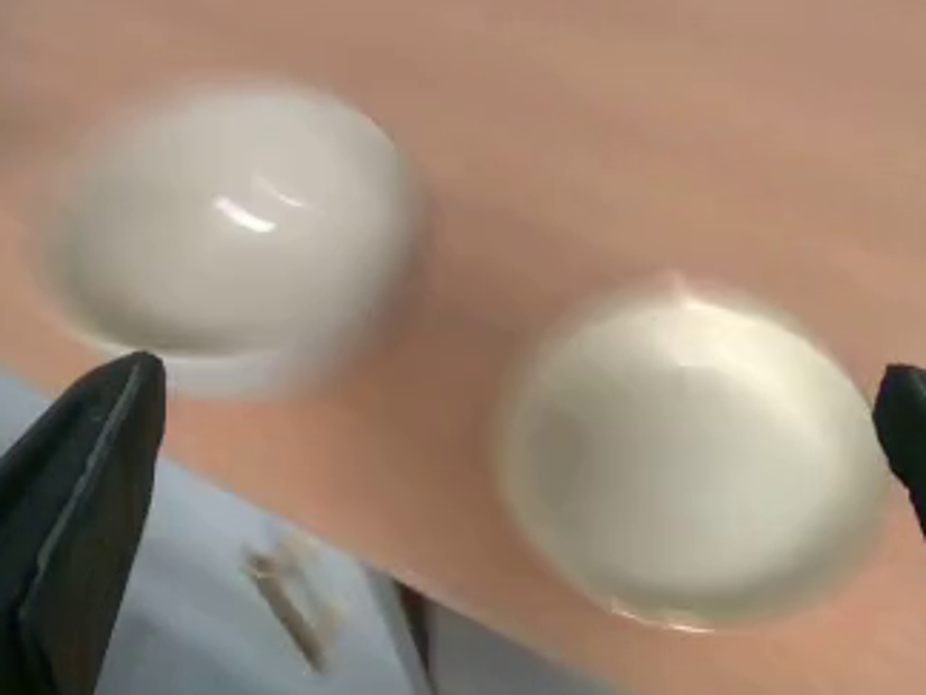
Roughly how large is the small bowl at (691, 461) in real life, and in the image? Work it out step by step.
Physical size ≈ 14.8 cm
Opposite edges: (560, 330), (822, 593)
Size in the image = √((822 − 560)² + (593 − 330)²) = 371 px
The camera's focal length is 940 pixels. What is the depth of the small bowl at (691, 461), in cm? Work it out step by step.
Depth = focal length × physical size ÷ size in the image = 940 × 14.8 ÷ 371 = 37.5 cm
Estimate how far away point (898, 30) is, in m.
0.50
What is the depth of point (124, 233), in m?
0.41
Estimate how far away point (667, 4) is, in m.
0.52
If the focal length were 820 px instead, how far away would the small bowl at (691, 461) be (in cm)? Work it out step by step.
Depth = focal length × physical size ÷ size in the image = 820 × 14.8 ÷ 371 = 32.7 cm
